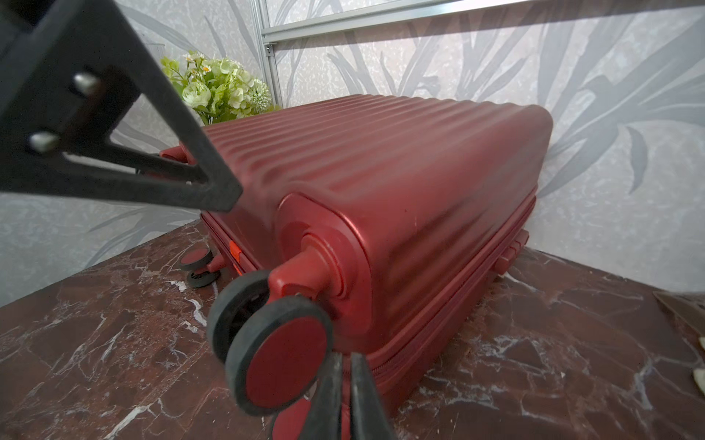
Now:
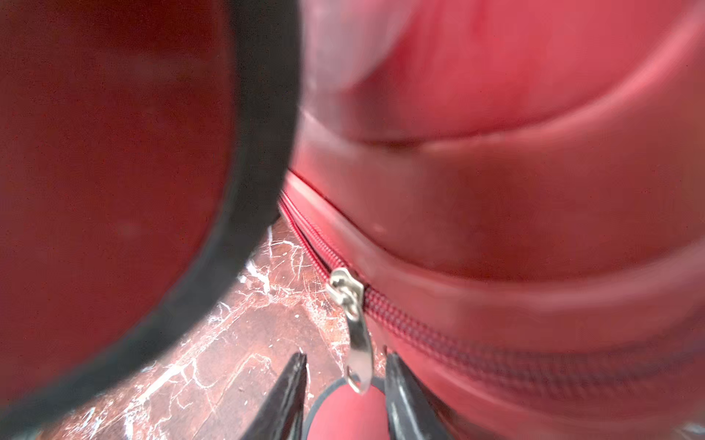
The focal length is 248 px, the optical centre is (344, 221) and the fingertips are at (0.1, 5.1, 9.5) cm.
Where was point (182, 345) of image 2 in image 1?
[142, 389]
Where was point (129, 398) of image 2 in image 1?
[94, 438]
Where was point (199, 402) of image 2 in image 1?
[172, 428]
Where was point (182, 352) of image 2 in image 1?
[144, 394]
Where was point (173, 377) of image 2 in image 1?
[139, 415]
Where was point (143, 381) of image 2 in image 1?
[106, 423]
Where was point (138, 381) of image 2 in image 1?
[100, 424]
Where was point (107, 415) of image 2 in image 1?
out of view
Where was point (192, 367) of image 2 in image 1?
[158, 404]
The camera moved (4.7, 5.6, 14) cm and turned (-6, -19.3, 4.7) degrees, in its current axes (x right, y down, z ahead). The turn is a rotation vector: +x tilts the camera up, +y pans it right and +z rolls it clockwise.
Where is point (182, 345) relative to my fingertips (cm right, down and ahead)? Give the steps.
Match in image 1: (142, 389)
Lens distortion: small
With the camera's turn undone = (142, 389) rotated by (6, 19.3, -4.7) degrees = (271, 339)
Parallax in x = 271 - 182 = 89 px
Pixels from centre = 271 - 344 = -73 px
Depth = (focal length × move right - pixels from centre × move ahead) / parallax = (248 × 4.7 - (-73) × 14) / 89 = (1165.6 - (-1022)) / 89 = 2187.6 / 89 = 24.6 cm
Right of the camera ≈ -16.1 cm
Down from the camera ≈ 11.5 cm
Offset = (right, down, depth) - fingertips = (-16.1, 11.5, 24.6) - (0.1, 5.1, 9.5) = (-16.2, 6.4, 15.1) cm
Between the fingers? no
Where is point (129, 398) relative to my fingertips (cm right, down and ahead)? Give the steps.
Match in image 1: (94, 438)
Lens distortion: small
With the camera's turn undone = (94, 438) rotated by (6, 19.3, -4.7) degrees = (245, 370)
Parallax in x = 245 - 129 = 116 px
Pixels from centre = 245 - 344 = -99 px
Depth = (focal length × move right - pixels from centre × move ahead) / parallax = (248 × 4.7 - (-99) × 14) / 116 = (1165.6 - (-1386)) / 116 = 2551.6 / 116 = 22.0 cm
Right of the camera ≈ -19.1 cm
Down from the camera ≈ 14.6 cm
Offset = (right, down, depth) - fingertips = (-19.1, 14.6, 22.0) - (0.1, 5.1, 9.5) = (-19.2, 9.5, 12.5) cm
Between the fingers? no
